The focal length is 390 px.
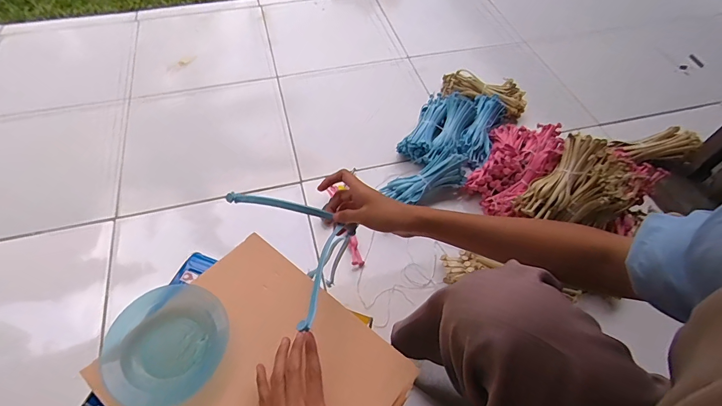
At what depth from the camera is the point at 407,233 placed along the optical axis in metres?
0.477

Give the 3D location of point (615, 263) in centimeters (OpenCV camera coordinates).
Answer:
(24.2, 5.7, 36.9)

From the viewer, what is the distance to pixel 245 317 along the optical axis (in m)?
0.459

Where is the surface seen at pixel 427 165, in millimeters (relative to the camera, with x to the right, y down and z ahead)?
(146, -84, 856)

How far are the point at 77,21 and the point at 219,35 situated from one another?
41.2cm

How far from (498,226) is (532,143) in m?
0.489

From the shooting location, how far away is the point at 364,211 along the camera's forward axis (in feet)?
1.543

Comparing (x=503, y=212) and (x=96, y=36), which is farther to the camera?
(x=96, y=36)

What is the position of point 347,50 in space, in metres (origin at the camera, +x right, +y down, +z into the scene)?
(-0.046, -0.525, 1.334)

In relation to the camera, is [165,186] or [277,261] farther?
[165,186]

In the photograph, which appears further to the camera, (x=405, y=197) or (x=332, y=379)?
(x=405, y=197)

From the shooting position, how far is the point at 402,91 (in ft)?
3.698

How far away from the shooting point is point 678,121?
1.003m

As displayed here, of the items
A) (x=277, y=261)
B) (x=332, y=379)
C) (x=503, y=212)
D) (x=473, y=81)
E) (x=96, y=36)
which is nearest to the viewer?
(x=332, y=379)

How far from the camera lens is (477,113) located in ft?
3.059

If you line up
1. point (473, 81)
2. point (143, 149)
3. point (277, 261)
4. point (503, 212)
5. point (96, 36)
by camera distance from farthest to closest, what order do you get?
1. point (143, 149)
2. point (96, 36)
3. point (473, 81)
4. point (503, 212)
5. point (277, 261)

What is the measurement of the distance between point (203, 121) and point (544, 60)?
4.307ft

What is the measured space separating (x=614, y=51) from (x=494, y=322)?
1223 mm

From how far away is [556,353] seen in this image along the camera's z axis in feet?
1.011

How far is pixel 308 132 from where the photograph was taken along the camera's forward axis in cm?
124.9

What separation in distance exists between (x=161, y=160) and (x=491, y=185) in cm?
138.6

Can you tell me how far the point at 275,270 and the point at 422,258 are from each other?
35.4 centimetres

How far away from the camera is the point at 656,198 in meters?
0.824
